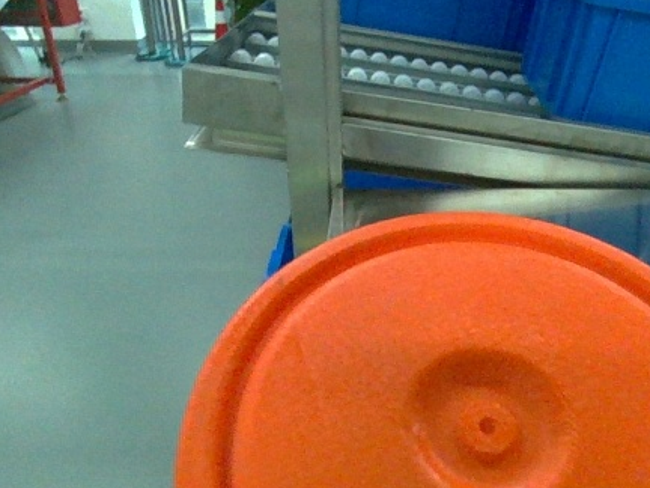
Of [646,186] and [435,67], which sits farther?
[435,67]

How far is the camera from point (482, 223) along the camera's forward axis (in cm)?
8.3

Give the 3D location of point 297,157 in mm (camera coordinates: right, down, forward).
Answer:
(-32, -101, 720)

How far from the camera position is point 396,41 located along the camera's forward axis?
3.728ft

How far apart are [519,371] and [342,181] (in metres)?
0.675

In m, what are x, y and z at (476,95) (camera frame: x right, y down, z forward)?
(0.237, -0.233, 0.948)

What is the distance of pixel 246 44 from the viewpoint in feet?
3.504

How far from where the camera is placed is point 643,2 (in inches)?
27.33

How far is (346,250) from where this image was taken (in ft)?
0.274

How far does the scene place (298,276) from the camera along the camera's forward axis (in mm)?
83

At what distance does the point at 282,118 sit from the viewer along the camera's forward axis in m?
0.749

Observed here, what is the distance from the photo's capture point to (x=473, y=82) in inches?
41.16

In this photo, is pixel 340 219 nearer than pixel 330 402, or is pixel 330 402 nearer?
pixel 330 402

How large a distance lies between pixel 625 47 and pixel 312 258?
781 mm

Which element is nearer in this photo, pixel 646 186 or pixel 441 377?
pixel 441 377

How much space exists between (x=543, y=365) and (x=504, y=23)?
123.0cm

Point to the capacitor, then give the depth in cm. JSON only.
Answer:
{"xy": [495, 422], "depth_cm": 7.1}

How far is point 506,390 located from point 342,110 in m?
0.666
